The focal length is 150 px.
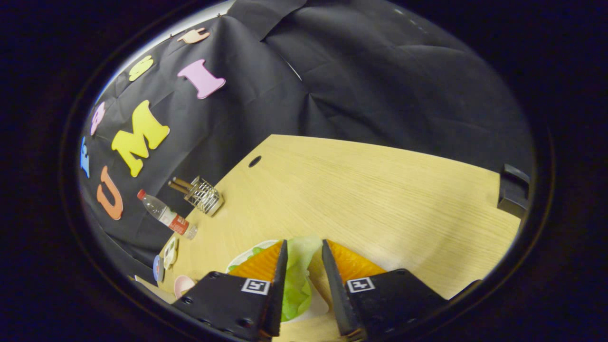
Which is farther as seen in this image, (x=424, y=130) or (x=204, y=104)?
(x=204, y=104)

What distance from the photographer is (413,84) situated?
0.331 m

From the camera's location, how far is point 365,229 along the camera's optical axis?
6.10 inches

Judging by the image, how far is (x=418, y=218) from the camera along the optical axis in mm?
127

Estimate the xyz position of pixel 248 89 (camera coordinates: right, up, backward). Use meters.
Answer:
(-0.316, 0.506, -0.637)

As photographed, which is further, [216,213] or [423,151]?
[423,151]

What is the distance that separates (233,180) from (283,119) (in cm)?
50.8

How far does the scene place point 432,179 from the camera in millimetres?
148

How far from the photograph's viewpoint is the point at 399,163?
19.9 centimetres

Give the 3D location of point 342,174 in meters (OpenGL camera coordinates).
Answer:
(0.055, -0.002, -0.245)

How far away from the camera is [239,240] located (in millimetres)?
238

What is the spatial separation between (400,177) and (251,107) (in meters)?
0.771

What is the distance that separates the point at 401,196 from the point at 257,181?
0.330 meters

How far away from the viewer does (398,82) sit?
1.219 feet

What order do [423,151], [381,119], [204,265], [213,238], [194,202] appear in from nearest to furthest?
[204,265]
[213,238]
[194,202]
[423,151]
[381,119]

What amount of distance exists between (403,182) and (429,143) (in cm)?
48.6

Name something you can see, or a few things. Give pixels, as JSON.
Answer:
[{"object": "white plate", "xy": [247, 256]}]

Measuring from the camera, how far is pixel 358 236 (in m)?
0.152
